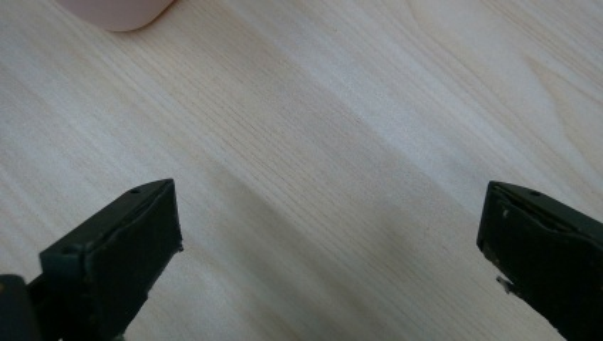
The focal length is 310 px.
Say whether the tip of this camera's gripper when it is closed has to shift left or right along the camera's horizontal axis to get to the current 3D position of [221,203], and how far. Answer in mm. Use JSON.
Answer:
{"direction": "left", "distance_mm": 40}

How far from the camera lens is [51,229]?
0.12 m

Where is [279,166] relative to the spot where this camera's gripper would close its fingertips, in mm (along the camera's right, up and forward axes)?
(-17, 8, 12)

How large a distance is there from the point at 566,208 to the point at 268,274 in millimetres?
94

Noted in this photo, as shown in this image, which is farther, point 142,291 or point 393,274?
point 393,274

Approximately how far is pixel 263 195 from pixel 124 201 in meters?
0.06

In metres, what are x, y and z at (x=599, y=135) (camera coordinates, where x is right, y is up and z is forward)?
(0.125, 0.014, 0.129)

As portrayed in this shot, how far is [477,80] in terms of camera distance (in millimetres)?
130

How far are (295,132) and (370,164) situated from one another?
3.3cm

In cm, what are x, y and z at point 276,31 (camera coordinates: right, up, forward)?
(-1.0, 5.9, 13.1)

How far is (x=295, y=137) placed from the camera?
12.6 centimetres

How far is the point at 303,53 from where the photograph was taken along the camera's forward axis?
0.13 meters

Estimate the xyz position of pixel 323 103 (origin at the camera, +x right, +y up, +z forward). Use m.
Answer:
(0.009, 0.028, 0.128)

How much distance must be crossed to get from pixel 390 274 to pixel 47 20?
6.91 inches

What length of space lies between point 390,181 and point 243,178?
0.06m

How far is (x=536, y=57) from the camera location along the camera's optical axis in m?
0.13

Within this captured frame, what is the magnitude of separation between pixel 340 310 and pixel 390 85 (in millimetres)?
92

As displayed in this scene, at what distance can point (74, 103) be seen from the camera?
0.12m

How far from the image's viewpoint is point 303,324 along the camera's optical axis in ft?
0.38

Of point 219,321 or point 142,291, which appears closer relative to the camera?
point 142,291

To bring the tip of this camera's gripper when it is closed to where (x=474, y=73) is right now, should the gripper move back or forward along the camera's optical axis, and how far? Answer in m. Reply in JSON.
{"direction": "forward", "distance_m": 0.018}

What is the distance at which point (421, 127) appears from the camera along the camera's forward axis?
0.418 feet

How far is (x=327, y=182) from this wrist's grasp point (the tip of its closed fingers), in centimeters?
1.2

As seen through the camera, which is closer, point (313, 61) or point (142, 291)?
point (142, 291)

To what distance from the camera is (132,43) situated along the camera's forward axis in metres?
0.13
